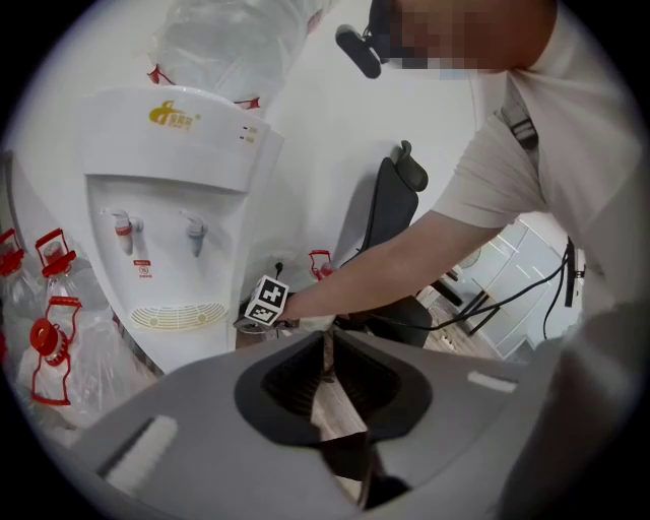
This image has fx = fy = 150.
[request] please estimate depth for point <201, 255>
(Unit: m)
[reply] 0.235 meters.
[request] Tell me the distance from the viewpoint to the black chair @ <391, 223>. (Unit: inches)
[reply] 30.1 inches.
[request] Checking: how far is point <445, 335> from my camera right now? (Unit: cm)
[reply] 159.7 centimeters.
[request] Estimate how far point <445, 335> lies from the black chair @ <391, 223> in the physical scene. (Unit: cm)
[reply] 190.6 centimeters.
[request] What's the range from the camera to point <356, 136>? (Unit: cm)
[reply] 51.6 centimeters.
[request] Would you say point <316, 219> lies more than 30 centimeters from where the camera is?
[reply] Yes.
